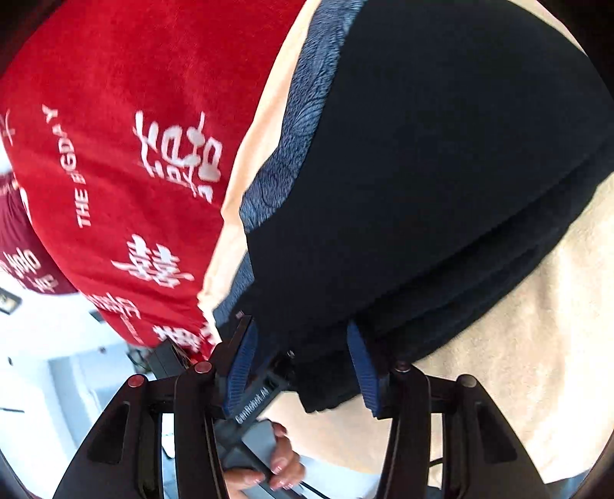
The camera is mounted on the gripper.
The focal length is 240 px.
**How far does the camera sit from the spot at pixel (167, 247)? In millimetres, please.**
Maybe 429mm.

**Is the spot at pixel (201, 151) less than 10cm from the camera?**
No.

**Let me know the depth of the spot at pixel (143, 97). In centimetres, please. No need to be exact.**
Maybe 16cm.

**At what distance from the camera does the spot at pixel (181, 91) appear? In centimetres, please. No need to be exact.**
About 17cm.

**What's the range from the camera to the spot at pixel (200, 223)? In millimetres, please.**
Its depth is about 394mm.

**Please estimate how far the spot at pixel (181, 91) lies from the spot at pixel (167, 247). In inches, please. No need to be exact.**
approx 13in

